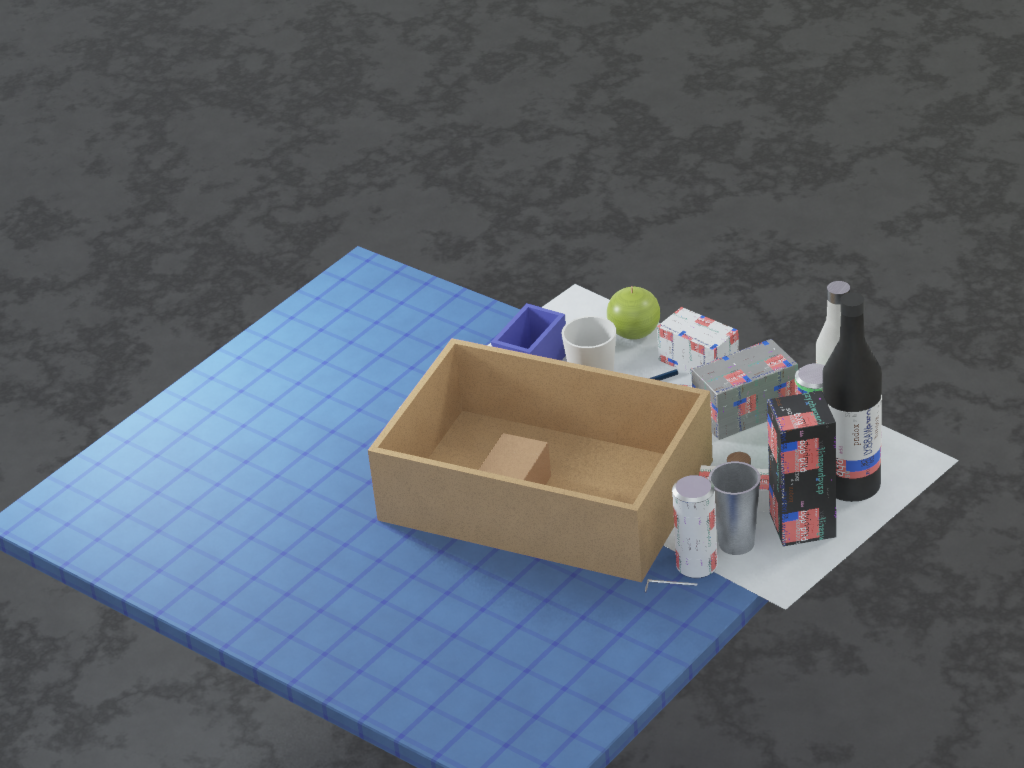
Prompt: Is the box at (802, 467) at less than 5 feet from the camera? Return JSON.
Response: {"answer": false}

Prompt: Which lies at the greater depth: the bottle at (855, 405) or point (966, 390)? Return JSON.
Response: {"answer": "point (966, 390)"}

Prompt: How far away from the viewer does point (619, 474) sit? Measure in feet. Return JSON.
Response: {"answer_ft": 11.6}

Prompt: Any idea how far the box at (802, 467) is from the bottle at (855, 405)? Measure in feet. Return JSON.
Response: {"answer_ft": 0.4}

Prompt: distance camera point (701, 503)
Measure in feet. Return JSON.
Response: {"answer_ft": 10.7}

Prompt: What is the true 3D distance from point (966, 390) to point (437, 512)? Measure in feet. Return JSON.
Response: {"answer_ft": 5.0}

